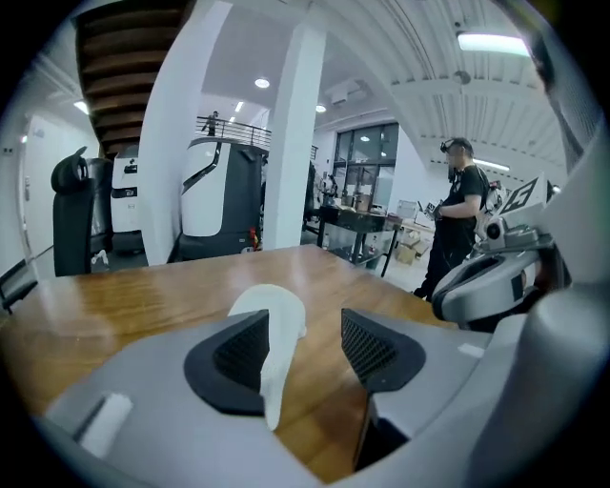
Seen from the camera, the surface at 383,117 lies at a depth of 425.8 centimetres.
The depth of the surface at 228,153 is 98.1 centimetres.
The distance from the camera to the surface at 327,232 is 154.1 centimetres.
The camera sees the surface at 320,163 at a depth of 684.2 centimetres.
